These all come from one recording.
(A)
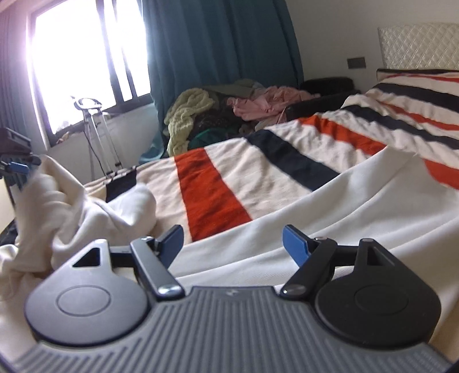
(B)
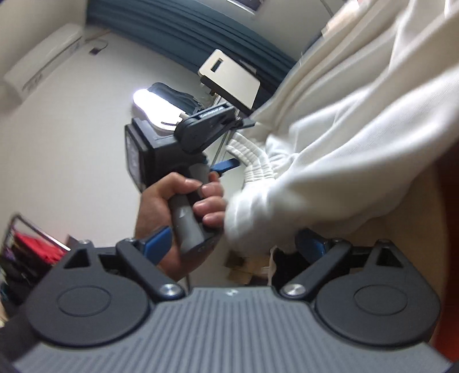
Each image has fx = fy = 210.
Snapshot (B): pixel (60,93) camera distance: 111.8 cm.
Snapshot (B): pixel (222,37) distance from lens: 149.7 cm.
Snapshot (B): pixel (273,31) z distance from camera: 141.1 cm.
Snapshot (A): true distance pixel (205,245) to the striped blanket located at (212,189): 16.6 cm.
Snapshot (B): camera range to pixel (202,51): 168.1 cm.
